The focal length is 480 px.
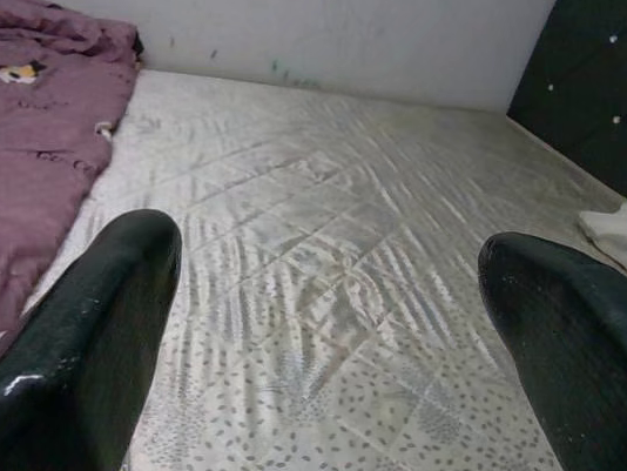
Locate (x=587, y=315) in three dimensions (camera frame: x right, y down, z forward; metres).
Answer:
(0.040, 0.012, 0.071)

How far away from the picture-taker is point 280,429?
51.0cm

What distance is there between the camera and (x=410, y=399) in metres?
0.575

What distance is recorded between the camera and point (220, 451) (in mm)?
477

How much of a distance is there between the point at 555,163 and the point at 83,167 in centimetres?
124.1

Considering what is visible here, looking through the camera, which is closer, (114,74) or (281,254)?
(281,254)

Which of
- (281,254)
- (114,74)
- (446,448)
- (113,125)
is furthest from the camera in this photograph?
(114,74)

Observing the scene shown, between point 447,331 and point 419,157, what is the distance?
0.615 meters

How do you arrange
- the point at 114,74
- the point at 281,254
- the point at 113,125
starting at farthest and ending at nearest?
1. the point at 114,74
2. the point at 113,125
3. the point at 281,254

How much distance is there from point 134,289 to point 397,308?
0.657 metres

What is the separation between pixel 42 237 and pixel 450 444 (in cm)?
57.6

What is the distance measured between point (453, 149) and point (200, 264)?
86.3 centimetres

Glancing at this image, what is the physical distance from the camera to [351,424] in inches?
20.94

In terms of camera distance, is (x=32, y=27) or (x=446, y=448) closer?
(x=446, y=448)

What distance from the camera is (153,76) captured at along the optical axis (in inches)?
50.30

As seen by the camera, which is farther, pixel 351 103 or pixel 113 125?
pixel 351 103

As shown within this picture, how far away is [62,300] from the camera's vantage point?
0.217 feet

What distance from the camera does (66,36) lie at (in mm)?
1178

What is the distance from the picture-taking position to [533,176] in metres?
1.273

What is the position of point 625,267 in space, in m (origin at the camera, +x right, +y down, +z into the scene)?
(0.609, 0.061, 0.943)

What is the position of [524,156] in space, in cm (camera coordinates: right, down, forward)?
(60.8, -22.8, 137.5)

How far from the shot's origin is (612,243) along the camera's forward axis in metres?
0.967

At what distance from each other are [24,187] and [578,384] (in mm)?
817
